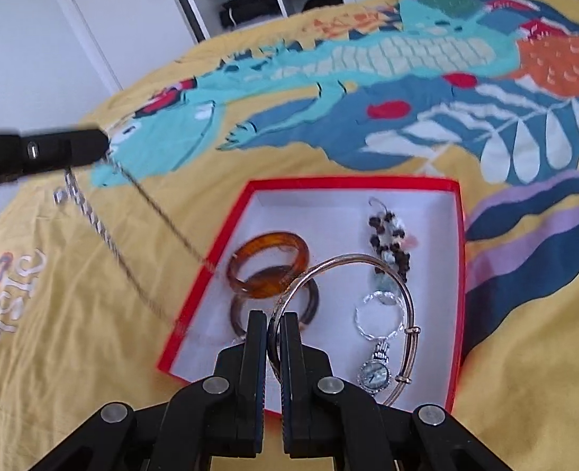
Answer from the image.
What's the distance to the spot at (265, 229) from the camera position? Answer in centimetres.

32 cm

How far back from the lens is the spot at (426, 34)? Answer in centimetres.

58 cm

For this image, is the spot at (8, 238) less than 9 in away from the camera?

No

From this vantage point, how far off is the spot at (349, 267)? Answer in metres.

0.27 m

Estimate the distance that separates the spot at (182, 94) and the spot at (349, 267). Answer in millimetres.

635 mm

